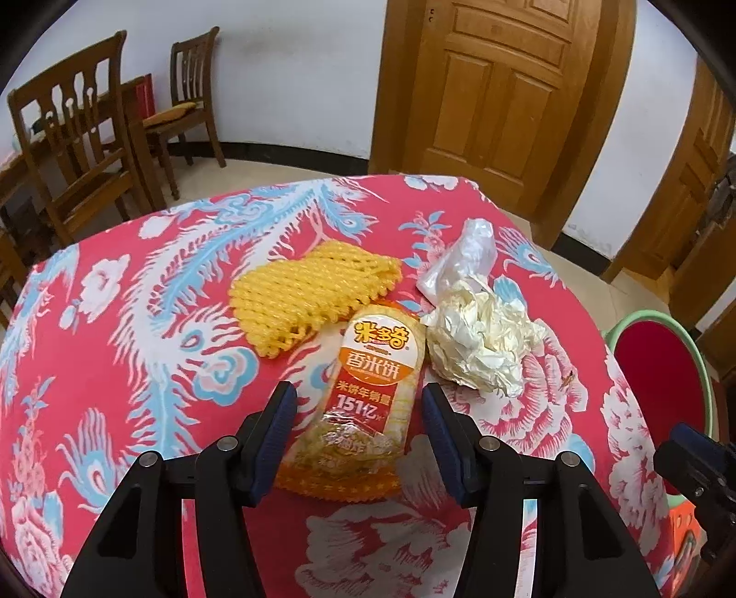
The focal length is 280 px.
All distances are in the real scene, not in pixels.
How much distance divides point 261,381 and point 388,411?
0.07 m

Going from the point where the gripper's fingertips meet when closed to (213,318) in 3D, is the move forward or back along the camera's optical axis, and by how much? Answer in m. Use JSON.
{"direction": "forward", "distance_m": 0.024}

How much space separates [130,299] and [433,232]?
24.2 cm

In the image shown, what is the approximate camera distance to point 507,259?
8.33 inches

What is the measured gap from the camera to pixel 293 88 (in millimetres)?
1043

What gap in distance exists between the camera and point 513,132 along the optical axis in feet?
3.29

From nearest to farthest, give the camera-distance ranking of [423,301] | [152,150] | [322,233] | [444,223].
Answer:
[423,301] → [322,233] → [444,223] → [152,150]

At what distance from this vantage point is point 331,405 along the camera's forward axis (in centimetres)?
11.0

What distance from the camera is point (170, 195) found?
1.22 meters

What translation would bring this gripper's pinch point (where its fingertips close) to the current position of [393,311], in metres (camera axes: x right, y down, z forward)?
(0.016, -0.036, 0.010)

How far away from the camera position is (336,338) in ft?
0.50

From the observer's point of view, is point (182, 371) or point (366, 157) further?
point (366, 157)

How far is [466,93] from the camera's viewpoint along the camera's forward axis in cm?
95.7

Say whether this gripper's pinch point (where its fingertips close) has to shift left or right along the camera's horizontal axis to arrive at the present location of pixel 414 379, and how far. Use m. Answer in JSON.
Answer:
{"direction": "right", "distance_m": 0.023}

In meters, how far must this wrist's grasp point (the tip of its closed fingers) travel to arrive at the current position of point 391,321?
0.04

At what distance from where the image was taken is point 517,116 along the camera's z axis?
929 mm

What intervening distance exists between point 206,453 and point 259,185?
4.889 feet

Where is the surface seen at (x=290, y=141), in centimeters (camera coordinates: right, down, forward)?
(-38.9, -93.9, 130.3)

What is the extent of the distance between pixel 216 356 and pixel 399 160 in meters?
1.49

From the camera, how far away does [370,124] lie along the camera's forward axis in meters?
1.10

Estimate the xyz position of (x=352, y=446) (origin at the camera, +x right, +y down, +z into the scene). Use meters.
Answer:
(-0.004, 0.051, 0.103)

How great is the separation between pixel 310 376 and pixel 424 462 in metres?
0.07

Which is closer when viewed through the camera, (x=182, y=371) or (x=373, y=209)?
(x=182, y=371)

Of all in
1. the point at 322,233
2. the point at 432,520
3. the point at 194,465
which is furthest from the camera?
the point at 322,233

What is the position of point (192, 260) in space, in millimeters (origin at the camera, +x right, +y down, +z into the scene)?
(-126, -41, 182)

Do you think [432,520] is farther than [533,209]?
No

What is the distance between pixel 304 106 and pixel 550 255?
141.5 cm
